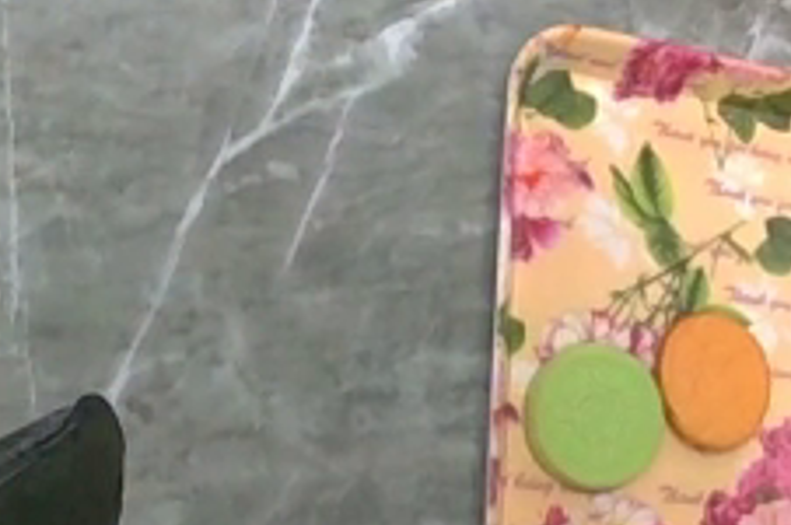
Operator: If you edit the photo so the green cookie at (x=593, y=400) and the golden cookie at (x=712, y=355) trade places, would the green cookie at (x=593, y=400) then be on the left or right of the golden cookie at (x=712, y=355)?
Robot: right
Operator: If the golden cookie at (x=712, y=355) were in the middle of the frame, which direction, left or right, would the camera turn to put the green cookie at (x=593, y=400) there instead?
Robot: left
